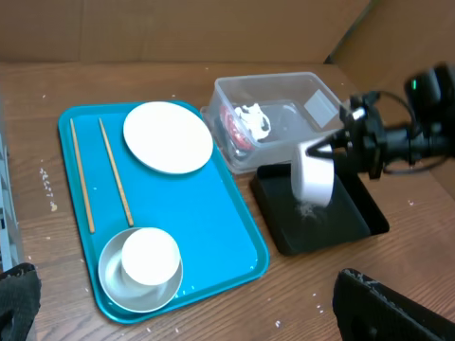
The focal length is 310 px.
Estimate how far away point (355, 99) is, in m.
0.49
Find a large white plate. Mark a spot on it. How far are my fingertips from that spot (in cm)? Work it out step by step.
Where the fingertips would meet: at (184, 279), depth ≈ 9.5 cm
Large white plate: at (166, 133), depth ≈ 64.6 cm
Forward = object depth - fingertip depth = 64.6 - 9.5 = 55.1 cm
Right of the fingertips ≈ -4.4 cm
Down from the fingertips ≈ -11.3 cm
Total distance = √(forward² + right² + down²) = √(55.1² + (-4.4)² + (-11.3)²) = 56.4 cm
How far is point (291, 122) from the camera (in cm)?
80.0
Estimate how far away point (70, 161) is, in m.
0.54
